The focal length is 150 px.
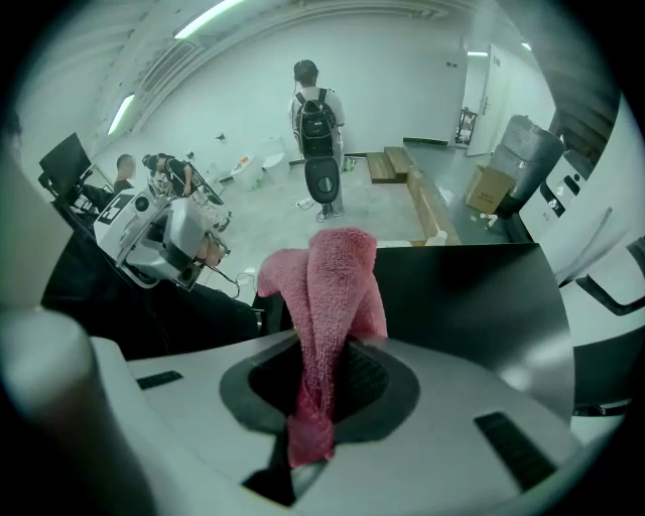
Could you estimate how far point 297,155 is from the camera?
111.61 inches

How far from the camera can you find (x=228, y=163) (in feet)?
9.908

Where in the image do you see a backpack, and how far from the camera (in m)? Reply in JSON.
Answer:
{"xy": [318, 140], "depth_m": 1.040}

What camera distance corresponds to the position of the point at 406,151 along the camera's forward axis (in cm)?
227.8

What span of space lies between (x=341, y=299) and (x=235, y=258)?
90.45 inches

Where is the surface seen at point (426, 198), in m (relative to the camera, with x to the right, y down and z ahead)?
(1.245, -0.666, 1.511)

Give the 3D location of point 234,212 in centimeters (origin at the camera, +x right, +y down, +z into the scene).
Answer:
(-164.4, -81.2, 261.4)

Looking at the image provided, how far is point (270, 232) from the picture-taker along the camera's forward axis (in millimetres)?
2109

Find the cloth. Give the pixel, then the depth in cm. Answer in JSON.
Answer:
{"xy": [328, 293], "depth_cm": 8.7}

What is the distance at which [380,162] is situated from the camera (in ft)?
7.774

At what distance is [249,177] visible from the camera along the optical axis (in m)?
2.669

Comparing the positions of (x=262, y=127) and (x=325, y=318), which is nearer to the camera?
(x=325, y=318)

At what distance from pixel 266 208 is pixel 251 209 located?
340 mm

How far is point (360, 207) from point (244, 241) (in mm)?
1764

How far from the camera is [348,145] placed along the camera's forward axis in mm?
2586

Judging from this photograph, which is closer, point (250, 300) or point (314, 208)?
point (250, 300)

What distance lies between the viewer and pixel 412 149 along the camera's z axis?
7.484ft

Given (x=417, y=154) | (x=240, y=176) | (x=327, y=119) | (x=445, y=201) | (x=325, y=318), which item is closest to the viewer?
(x=325, y=318)

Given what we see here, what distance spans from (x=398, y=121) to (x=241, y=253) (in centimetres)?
349.6
